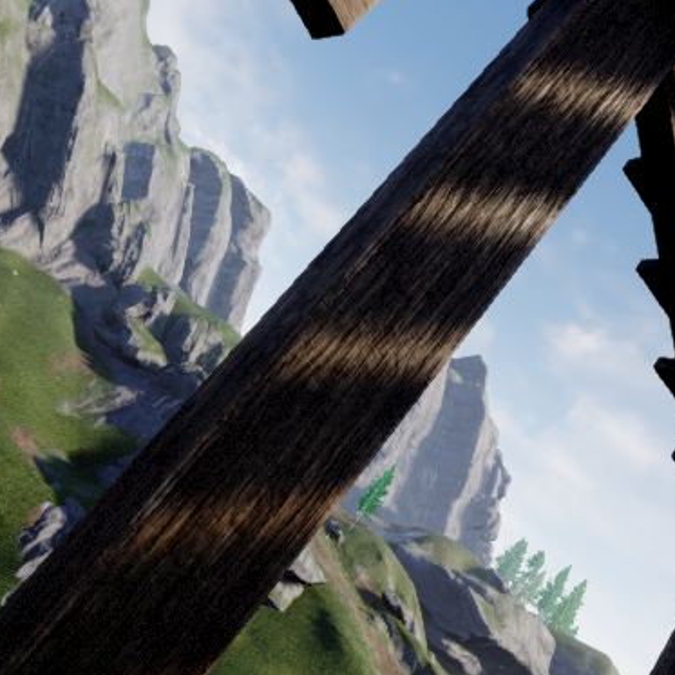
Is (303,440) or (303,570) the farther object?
(303,570)

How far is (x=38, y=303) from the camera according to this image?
221 feet

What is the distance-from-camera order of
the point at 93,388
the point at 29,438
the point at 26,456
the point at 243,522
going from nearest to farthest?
the point at 243,522 → the point at 26,456 → the point at 29,438 → the point at 93,388

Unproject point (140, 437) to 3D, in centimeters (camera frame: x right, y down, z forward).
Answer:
(-2097, 1016, 6106)

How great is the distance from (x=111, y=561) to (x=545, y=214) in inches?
52.7

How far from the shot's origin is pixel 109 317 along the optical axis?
250 feet

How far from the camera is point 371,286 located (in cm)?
137

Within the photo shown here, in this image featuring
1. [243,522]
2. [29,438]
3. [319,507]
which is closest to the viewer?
[243,522]

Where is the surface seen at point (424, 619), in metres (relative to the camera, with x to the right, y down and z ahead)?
(10.51, 35.96, 84.69)

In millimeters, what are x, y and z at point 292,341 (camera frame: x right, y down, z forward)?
(-107, 2, 1304)

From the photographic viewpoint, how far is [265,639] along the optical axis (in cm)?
4487

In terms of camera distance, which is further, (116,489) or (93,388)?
(93,388)

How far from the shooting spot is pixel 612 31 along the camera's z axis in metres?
1.64

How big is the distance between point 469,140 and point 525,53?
15.1 inches

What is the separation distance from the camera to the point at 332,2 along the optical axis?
8.24 feet

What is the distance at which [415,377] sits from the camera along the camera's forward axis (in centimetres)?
147

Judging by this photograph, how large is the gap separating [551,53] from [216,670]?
146 feet

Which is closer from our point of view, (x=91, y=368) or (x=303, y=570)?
(x=303, y=570)

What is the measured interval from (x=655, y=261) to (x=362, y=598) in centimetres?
7369

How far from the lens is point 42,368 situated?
197ft

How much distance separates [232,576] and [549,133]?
135 centimetres

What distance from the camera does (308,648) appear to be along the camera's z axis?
46.2 metres

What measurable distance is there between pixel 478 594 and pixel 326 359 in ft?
310
